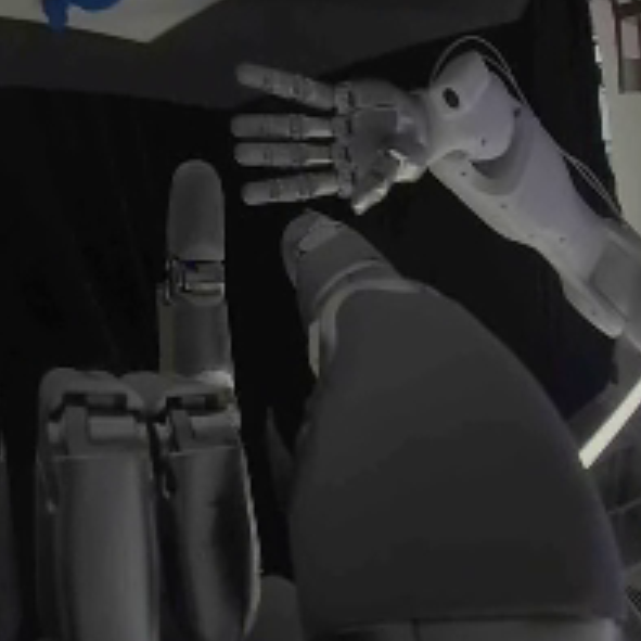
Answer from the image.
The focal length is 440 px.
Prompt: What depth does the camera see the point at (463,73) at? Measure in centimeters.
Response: 39.3 cm.

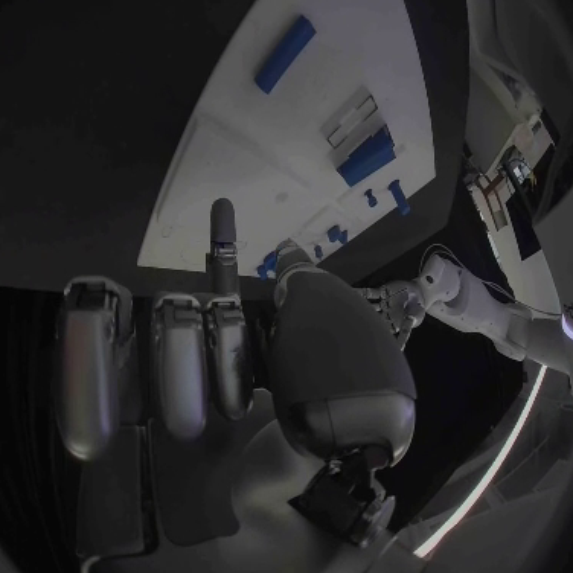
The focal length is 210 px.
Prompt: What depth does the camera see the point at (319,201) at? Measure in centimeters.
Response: 28.5 cm.

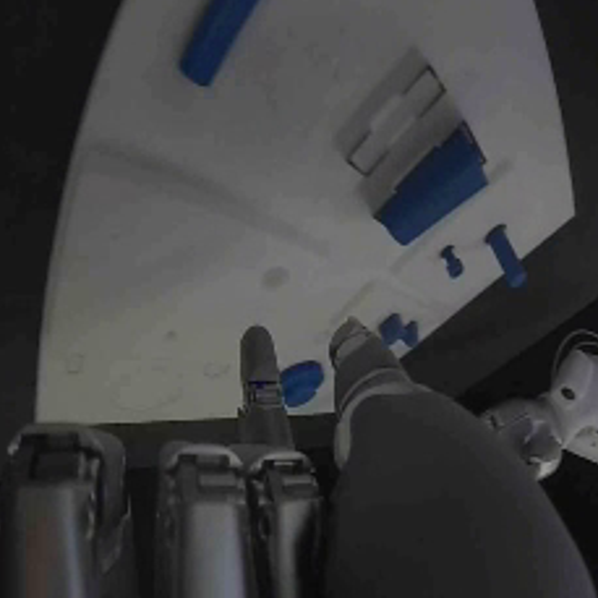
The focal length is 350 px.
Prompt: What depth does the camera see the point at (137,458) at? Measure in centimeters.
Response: 36.6 cm.

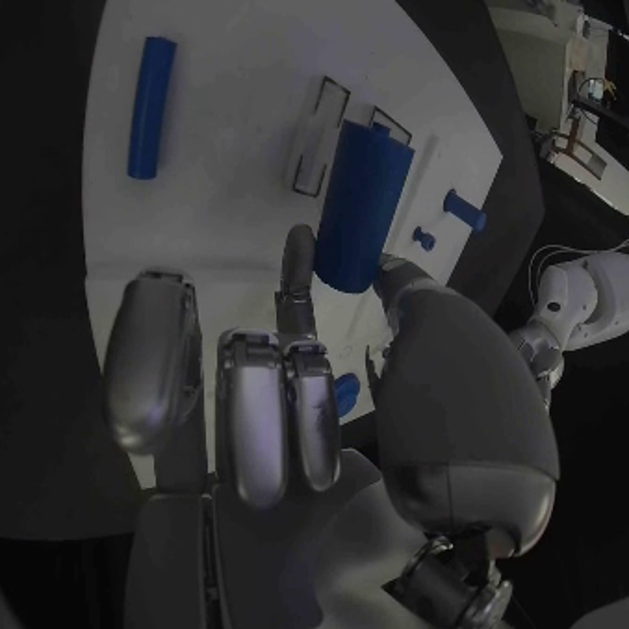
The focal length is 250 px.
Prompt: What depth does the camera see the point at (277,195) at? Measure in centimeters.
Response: 14.9 cm.

